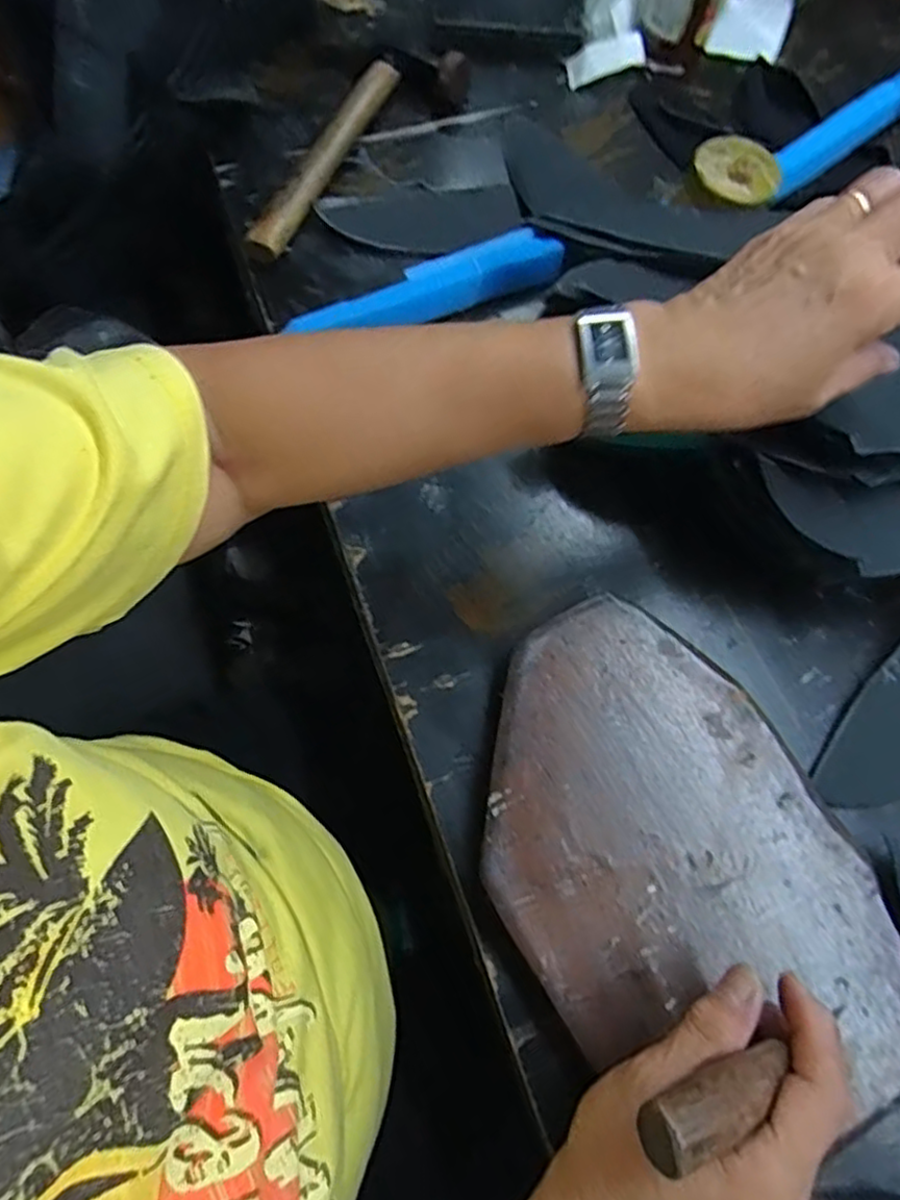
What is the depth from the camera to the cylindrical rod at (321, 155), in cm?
53.4
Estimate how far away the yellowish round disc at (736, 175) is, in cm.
43.1
